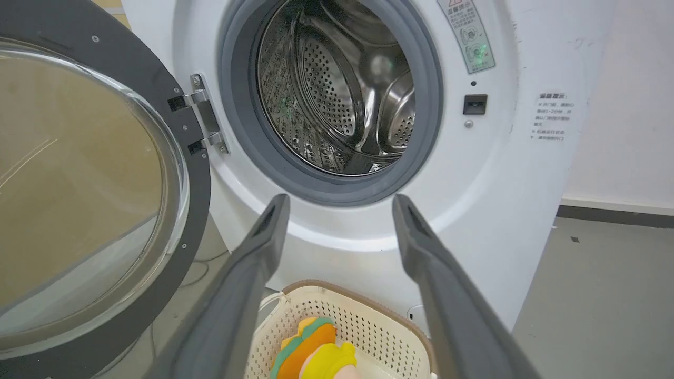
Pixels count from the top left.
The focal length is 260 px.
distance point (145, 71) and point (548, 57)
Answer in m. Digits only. 0.473
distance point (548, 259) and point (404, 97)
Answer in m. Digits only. 0.562
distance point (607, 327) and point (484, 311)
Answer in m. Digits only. 0.714
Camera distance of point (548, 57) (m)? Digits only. 0.217
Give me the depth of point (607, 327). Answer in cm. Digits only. 48.7
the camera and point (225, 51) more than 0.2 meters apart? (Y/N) Y.
